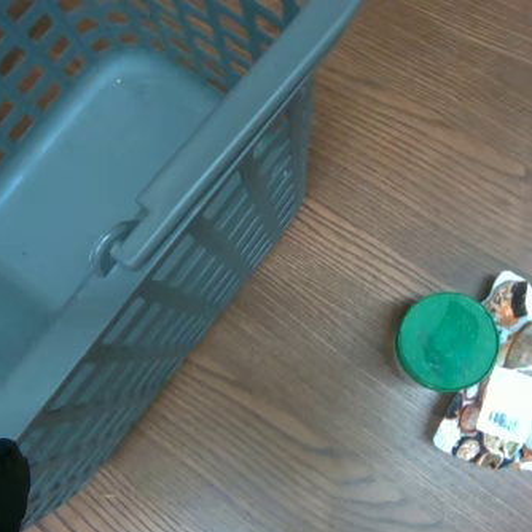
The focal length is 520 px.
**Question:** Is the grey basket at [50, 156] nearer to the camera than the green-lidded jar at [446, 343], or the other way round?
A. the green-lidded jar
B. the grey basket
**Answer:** A

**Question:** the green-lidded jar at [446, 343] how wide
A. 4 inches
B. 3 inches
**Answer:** B

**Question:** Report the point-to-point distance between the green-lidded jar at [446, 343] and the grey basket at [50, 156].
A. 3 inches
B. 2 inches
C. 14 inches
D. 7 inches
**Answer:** C

